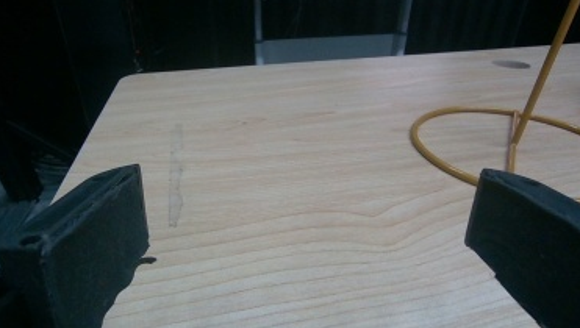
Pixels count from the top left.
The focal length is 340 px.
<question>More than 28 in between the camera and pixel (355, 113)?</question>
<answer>No</answer>
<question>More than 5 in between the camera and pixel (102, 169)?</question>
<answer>Yes</answer>
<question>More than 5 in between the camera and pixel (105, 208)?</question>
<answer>No</answer>
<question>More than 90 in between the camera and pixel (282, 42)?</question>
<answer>No</answer>
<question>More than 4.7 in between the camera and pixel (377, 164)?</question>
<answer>Yes</answer>
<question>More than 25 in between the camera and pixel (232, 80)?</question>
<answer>No</answer>
